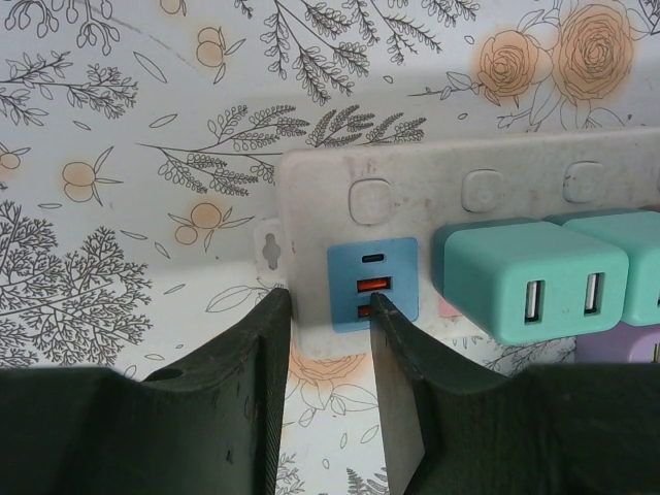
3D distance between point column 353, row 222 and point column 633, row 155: 11.3 cm.
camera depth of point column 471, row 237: 13.3 cm.
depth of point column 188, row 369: 7.6 cm.
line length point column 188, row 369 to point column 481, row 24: 17.0 cm.
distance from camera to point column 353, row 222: 14.4 cm.
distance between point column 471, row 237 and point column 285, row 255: 6.5 cm.
